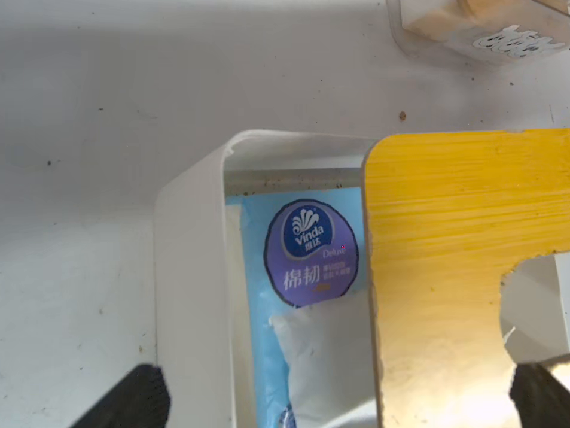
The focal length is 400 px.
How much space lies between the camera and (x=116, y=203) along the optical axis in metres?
0.20

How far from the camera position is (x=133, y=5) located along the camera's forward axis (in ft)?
0.70

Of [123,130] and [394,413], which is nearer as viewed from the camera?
[394,413]

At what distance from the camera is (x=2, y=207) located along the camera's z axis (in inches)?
7.28

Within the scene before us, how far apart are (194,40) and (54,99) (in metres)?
0.07

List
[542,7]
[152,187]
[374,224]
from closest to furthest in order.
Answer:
[374,224] < [152,187] < [542,7]

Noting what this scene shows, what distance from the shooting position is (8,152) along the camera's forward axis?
18.6 centimetres

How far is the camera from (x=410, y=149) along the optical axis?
121 millimetres

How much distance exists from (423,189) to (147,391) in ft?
0.28

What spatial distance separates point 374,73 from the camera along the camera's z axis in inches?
11.73

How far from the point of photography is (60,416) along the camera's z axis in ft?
0.63

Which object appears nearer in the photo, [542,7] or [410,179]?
[410,179]

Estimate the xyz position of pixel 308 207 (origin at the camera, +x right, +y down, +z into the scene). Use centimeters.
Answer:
(1.1, -0.4, 17.6)

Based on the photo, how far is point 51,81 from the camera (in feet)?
0.64

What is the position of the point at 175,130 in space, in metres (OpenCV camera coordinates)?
(-0.056, -0.043, 0.220)

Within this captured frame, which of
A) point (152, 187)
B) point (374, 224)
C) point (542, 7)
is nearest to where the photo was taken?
point (374, 224)

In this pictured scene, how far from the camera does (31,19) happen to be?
192 mm

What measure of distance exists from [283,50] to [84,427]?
0.22m

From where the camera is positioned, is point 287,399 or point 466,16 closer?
point 287,399

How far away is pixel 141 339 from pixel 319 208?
10.2 centimetres

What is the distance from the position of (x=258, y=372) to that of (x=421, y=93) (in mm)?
254

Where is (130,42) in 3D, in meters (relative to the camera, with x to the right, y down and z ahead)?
(-0.078, -0.084, 0.212)

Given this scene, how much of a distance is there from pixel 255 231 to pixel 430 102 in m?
0.23
